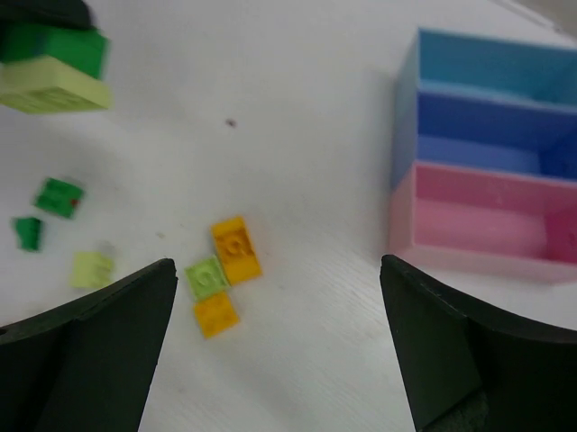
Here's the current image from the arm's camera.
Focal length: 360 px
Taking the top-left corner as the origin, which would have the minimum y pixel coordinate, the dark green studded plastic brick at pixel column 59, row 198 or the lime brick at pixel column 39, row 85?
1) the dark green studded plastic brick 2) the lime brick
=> 2) the lime brick
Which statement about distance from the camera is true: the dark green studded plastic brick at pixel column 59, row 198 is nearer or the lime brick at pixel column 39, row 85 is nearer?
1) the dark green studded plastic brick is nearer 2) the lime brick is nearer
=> 2) the lime brick is nearer
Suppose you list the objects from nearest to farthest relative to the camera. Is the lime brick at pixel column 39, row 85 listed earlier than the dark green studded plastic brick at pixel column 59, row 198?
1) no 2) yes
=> 2) yes
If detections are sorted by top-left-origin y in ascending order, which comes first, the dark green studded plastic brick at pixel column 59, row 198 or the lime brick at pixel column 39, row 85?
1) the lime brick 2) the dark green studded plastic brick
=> 1) the lime brick
